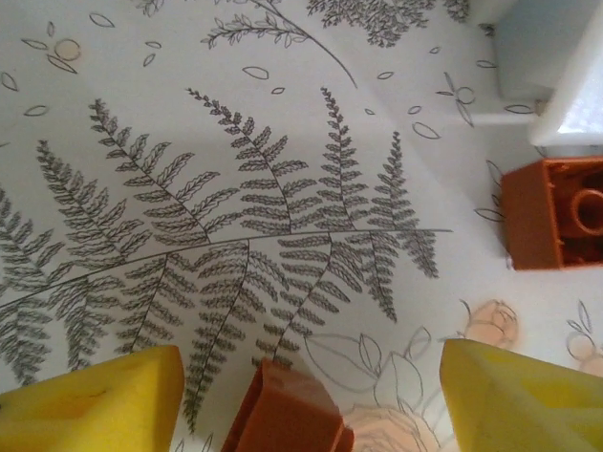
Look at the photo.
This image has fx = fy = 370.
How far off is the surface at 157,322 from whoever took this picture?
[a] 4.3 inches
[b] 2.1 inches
a
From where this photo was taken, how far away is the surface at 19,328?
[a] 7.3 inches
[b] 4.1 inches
b
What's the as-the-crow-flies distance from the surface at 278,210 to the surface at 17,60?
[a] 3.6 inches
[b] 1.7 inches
a
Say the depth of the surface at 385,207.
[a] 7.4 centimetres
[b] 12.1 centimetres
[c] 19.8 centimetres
b
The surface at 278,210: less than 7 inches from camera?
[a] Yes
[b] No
a
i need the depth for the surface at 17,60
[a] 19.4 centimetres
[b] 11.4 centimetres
b
